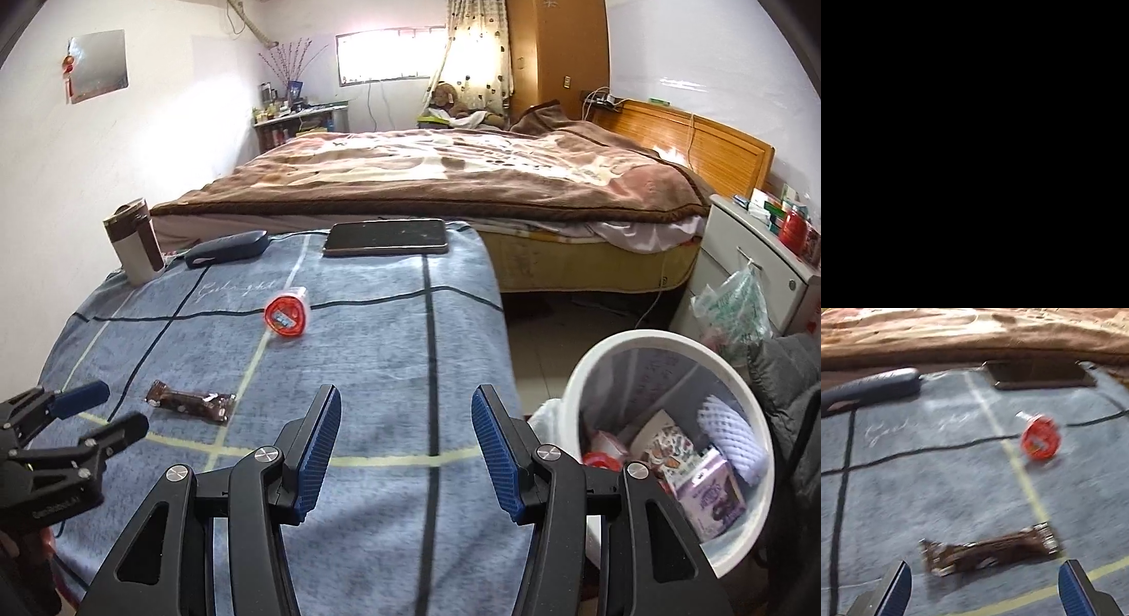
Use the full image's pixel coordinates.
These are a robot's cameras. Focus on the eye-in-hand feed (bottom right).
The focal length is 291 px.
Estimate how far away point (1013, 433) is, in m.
0.287
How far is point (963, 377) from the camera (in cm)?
37.6
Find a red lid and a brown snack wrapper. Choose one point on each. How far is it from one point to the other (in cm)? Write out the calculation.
Red lid: pixel (1039, 441), depth ≈ 25.6 cm
Brown snack wrapper: pixel (991, 549), depth ≈ 18.1 cm
Offset in the image plane ≈ 9.3 cm
Depth offset = 25.6 - 18.1 = 7.5 cm
Total distance = sqrt(offset in the image plane^2 + depth offset^2) = sqrt(9.3^2 + 7.5^2) = 11.9 cm
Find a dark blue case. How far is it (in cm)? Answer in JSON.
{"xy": [869, 391], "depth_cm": 33.0}
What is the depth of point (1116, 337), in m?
0.801
